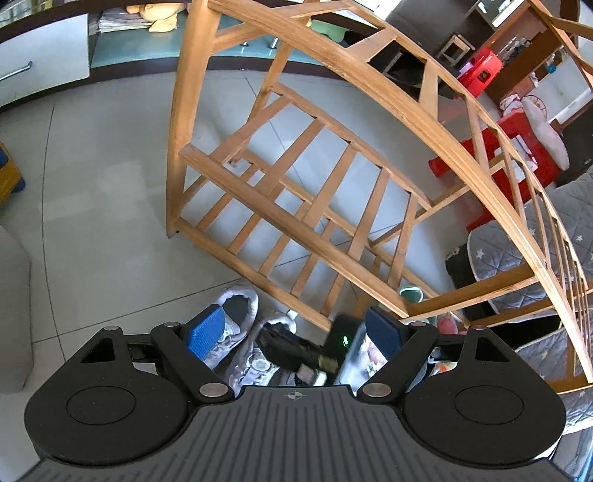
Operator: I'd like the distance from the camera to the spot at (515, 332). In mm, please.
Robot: It's 538 millimetres away.
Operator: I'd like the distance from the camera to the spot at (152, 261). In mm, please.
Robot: It's 431 millimetres away.
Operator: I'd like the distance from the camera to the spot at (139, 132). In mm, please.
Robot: It's 511 millimetres away.
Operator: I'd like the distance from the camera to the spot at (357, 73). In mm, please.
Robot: It's 142 millimetres away.
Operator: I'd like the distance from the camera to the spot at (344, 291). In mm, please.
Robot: It's 564 millimetres away.
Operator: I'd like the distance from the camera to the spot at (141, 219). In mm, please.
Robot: It's 449 millimetres away.
